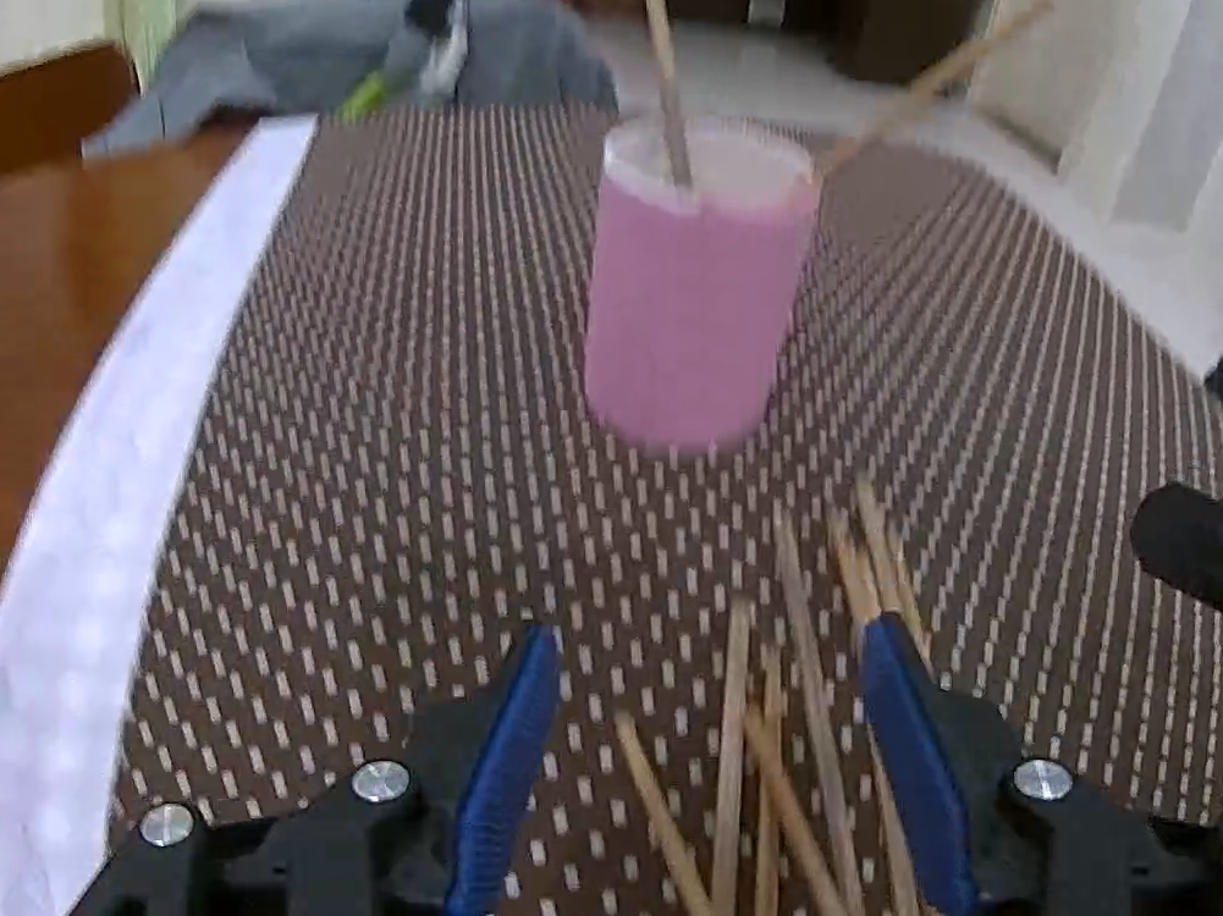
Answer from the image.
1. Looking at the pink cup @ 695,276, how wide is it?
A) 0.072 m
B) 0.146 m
A) 0.072 m
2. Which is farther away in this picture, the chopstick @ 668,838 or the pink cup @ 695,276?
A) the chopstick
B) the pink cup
B) the pink cup
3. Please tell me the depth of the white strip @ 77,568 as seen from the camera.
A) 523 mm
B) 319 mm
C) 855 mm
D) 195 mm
D) 195 mm
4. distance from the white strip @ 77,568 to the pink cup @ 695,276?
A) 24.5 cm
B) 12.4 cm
A) 24.5 cm
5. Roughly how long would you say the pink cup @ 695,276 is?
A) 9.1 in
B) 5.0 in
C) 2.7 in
B) 5.0 in
